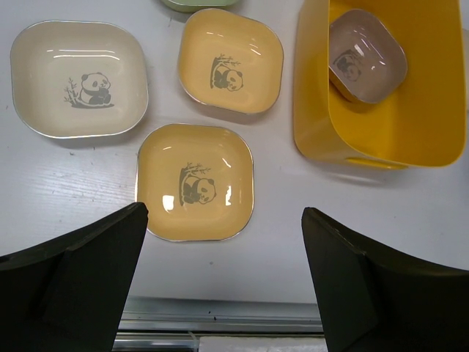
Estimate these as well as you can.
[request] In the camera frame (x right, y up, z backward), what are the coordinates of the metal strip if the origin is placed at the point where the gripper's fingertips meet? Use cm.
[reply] (-1.3, -17.5, -23.2)
